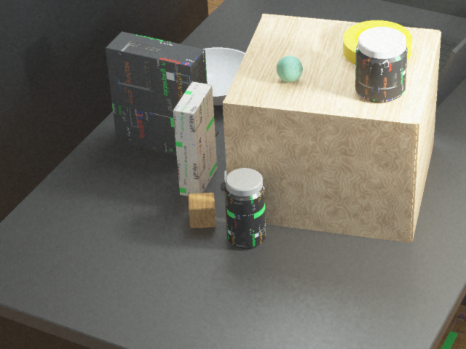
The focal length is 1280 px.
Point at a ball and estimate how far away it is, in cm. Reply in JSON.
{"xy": [289, 68], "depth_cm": 204.3}
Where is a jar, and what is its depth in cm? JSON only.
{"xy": [381, 65], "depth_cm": 196.5}
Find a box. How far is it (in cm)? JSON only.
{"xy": [150, 87], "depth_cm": 225.6}
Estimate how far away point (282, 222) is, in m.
2.153
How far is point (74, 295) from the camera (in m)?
2.043
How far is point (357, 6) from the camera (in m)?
2.727
